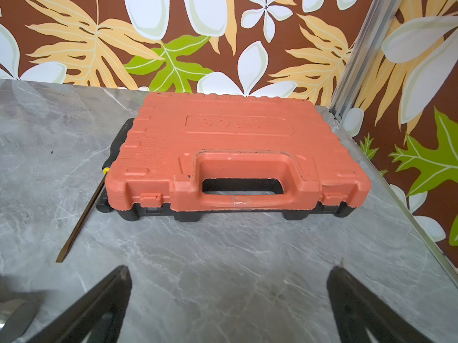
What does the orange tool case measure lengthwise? Based on the photo, the length of the orange tool case is estimated at 25.7 centimetres.
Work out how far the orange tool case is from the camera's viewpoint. The orange tool case appears at a camera distance of 23.0 centimetres.
